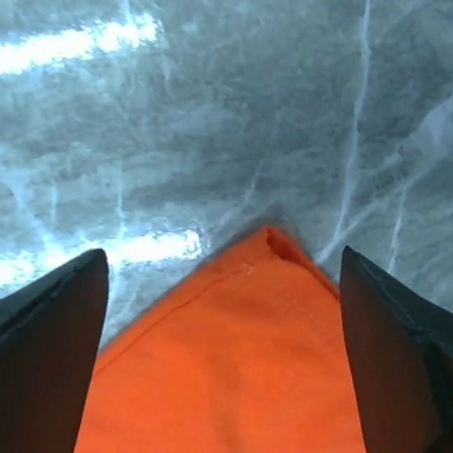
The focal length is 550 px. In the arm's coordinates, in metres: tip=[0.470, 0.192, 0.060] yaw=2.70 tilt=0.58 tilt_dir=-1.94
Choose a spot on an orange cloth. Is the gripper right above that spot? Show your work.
Orange cloth: pixel (221, 427)
Where the gripper would land: (232, 215)
Gap right in the image: about -0.006 m
Gap up in the image: about -0.091 m
Image right, in the arm's axes = (cos(yaw), sin(yaw)) = (cos(2.70), sin(2.70)) = (-0.904, 0.427)
Image up, in the arm's axes = (-sin(yaw), cos(yaw)) = (-0.427, -0.904)
Move = gap right * image right + gap up * image up = -0.006 * (-0.904, 0.427) + (-0.091) * (-0.427, -0.904) = (0.044, 0.080) m
Goal = tip + move = (0.470, 0.192) + (0.044, 0.080) = (0.514, 0.272) m
Distance to move = sqrt(0.044^2 + 0.080^2) = 0.091 m
Lined up (within 0.02 m)? 0.091 >= 0.02, so no
